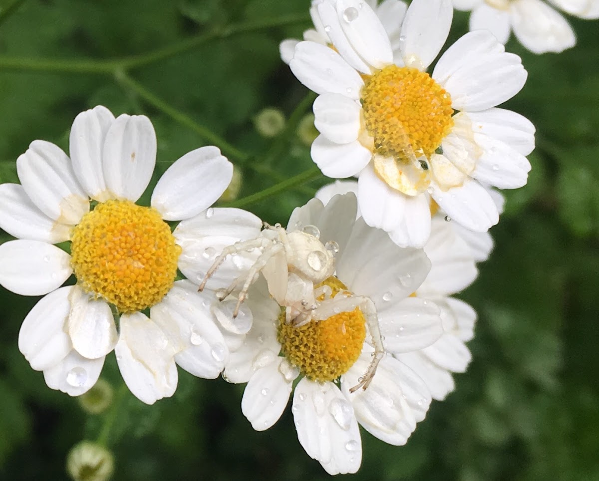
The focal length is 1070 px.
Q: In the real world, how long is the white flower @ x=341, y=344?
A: Best guess, 0.9 inches.
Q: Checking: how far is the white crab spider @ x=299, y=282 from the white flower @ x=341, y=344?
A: approx 0.3 inches
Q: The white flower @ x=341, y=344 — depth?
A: The camera is 3.6 inches from the white flower @ x=341, y=344.
